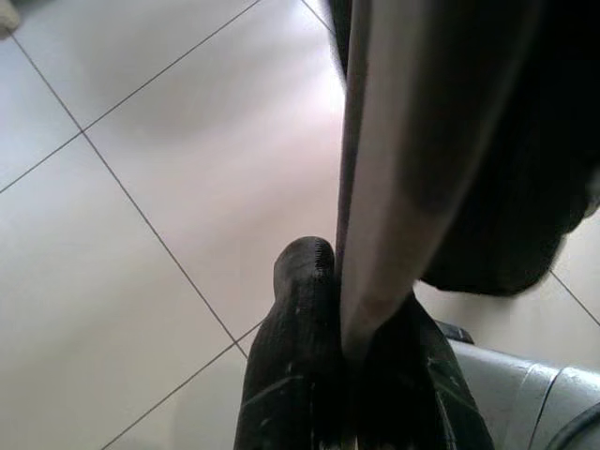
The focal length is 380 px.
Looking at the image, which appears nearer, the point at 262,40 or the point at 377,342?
the point at 377,342

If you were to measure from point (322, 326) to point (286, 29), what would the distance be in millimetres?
906

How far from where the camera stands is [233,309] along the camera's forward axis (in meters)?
0.75

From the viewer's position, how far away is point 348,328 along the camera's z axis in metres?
0.06

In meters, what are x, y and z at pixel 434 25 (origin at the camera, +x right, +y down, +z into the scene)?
(0.016, -0.024, 0.043)

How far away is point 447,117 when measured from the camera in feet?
0.15

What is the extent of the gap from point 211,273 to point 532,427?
613 millimetres

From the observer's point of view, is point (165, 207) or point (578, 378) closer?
point (578, 378)

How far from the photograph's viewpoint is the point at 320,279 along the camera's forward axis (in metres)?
0.07

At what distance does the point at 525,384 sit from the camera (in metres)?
0.25

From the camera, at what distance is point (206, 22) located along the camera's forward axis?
0.84 m

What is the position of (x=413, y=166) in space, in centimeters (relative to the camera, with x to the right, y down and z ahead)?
(1.5, -0.9, 5.1)

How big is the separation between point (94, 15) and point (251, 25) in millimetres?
363

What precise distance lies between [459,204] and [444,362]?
0.03 m

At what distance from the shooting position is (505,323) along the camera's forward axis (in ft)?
2.38

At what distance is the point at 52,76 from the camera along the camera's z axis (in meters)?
0.82

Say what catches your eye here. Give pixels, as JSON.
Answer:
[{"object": "hanger", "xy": [375, 179]}]

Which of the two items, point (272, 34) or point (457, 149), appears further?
point (272, 34)
